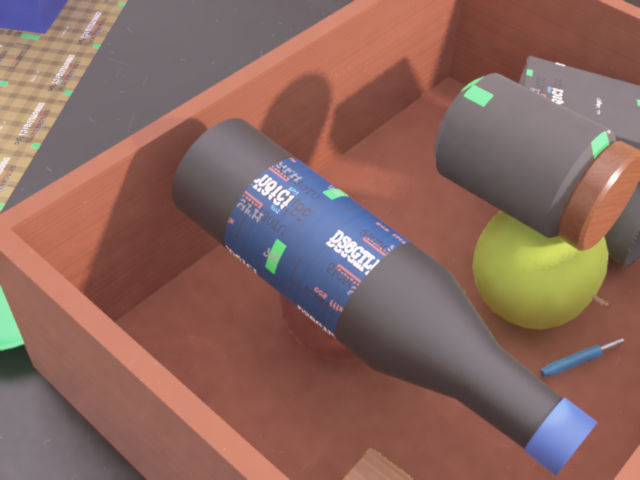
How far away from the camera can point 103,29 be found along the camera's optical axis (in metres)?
2.304

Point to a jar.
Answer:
(536, 160)

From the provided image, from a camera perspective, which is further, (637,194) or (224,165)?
(637,194)

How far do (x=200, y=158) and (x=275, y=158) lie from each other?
0.038 metres

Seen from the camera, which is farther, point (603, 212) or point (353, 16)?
point (353, 16)

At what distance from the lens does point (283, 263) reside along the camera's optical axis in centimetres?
40.3

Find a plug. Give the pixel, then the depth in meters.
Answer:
(579,358), 0.497 meters

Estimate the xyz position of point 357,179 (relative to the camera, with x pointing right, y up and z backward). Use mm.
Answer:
(27, 43, -600)

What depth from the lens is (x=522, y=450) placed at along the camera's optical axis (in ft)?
1.522

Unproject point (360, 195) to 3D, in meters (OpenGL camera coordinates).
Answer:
(0.028, 0.031, -0.590)

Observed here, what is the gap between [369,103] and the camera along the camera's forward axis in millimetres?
606

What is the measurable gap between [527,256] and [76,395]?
0.258m

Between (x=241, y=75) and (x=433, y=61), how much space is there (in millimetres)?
211

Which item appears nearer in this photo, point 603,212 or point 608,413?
point 603,212

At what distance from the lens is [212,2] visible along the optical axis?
2.450 feet

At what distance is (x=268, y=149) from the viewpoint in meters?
0.427

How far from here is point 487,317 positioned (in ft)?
1.717

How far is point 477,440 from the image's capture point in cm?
46.7

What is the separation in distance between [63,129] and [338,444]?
1.073ft
